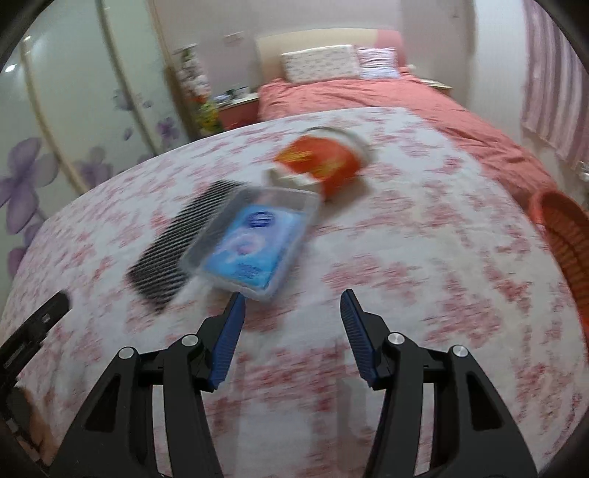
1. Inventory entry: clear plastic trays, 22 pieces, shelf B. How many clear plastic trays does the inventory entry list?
The entry lists 22 pieces.
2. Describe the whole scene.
A table with a red and white patterned top fills most of the view, holding a clear tray with a blue packet in it, a dark textured piece and an orange and white object. Behind it is a bed with a coral pink sheet and pillows, and panels with purple flowers stand on the left. Black gripper fingers with blue tips reach in from the bottom.
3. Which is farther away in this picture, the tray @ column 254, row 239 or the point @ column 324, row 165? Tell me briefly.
I think the point @ column 324, row 165.
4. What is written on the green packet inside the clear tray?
The packet is blue, not green.
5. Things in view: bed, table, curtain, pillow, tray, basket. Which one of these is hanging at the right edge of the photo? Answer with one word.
Curtain
